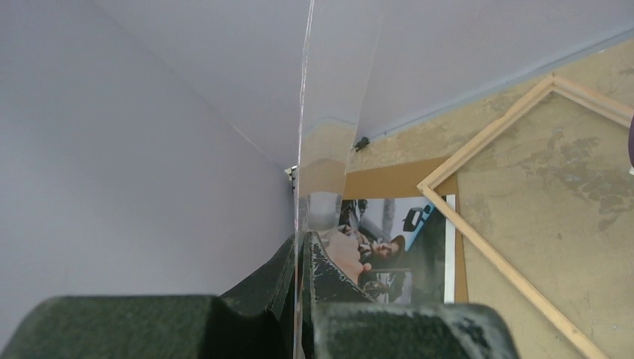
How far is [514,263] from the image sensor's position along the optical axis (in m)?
0.529

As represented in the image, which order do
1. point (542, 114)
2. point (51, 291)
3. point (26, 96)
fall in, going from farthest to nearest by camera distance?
point (542, 114), point (26, 96), point (51, 291)

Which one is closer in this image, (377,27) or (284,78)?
(377,27)

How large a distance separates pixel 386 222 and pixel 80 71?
1.897ft

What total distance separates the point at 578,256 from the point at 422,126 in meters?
0.391

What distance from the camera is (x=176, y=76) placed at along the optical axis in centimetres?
63.0

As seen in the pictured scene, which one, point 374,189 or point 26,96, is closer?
point 26,96

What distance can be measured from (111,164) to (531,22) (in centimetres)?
76.0

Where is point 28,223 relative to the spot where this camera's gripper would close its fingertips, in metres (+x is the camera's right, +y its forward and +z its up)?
(-0.306, 0.192, -0.018)

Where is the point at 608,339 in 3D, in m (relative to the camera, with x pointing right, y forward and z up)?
(0.391, 0.435, -0.214)

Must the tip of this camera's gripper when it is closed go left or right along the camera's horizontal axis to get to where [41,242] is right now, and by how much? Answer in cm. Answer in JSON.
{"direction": "left", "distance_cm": 29.6}

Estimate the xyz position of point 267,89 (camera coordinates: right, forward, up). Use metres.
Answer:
(-0.116, 0.683, 0.198)

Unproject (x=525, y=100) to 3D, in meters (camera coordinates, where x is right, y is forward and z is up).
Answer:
(0.415, 0.649, 0.167)

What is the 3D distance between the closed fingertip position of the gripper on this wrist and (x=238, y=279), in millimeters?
501

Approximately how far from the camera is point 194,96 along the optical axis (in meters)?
0.662

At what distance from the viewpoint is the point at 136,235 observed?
1.463ft

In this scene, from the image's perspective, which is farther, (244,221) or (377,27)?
(244,221)

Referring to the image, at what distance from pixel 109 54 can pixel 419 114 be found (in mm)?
625

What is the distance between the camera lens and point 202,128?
656 mm

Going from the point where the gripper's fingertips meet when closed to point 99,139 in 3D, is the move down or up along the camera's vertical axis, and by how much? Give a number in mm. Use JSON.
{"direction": "up", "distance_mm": 85}

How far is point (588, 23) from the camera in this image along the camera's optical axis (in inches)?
23.88

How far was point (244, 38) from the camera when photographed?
58.8 centimetres

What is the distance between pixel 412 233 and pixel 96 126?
0.558 m

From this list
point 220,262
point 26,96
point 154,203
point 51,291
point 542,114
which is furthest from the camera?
point 542,114

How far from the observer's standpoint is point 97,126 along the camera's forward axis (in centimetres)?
44.8

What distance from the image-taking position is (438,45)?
627 mm

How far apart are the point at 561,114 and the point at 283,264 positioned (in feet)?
2.316
